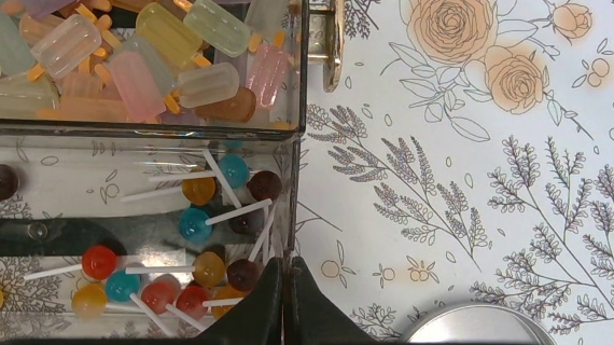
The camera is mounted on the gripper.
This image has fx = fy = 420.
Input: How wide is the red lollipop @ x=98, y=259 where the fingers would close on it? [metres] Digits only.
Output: 0.014
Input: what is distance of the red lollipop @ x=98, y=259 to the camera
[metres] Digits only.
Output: 0.183
